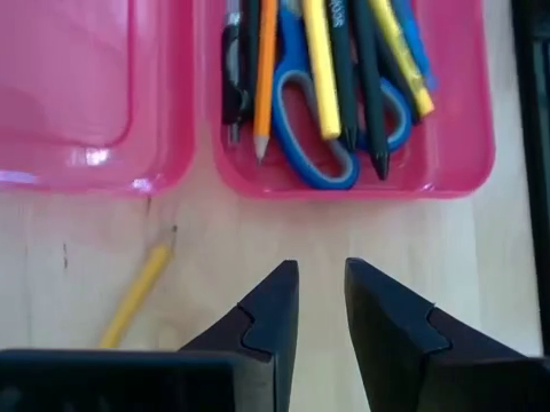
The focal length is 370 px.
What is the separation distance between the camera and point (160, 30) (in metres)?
0.192

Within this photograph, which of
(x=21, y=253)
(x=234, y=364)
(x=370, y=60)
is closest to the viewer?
(x=234, y=364)

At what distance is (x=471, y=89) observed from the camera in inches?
9.10

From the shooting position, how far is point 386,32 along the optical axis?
8.09 inches

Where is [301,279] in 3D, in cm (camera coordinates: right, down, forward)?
(1.4, 4.0, 19.8)

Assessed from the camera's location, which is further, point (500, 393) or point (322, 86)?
point (322, 86)

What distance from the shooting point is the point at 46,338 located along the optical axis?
0.164 meters

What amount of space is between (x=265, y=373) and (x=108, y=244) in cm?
14.5

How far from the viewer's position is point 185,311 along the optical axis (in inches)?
7.12

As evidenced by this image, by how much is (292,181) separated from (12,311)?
0.145 meters

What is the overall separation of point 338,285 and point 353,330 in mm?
115

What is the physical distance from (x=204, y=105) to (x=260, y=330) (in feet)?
0.505

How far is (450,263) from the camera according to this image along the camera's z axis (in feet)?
0.742

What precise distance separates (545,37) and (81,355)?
0.319m

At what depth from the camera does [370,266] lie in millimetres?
98

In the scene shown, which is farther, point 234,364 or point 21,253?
point 21,253

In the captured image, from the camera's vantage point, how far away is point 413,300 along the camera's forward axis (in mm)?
75

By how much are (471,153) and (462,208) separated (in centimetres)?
3.4

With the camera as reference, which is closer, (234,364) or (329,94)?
(234,364)

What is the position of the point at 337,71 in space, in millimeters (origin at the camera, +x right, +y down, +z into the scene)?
(32, -68, 188)

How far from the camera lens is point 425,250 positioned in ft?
0.728

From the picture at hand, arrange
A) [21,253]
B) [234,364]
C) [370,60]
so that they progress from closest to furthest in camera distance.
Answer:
[234,364], [21,253], [370,60]

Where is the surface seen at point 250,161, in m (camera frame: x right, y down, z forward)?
(-0.013, -0.023, 0.197)
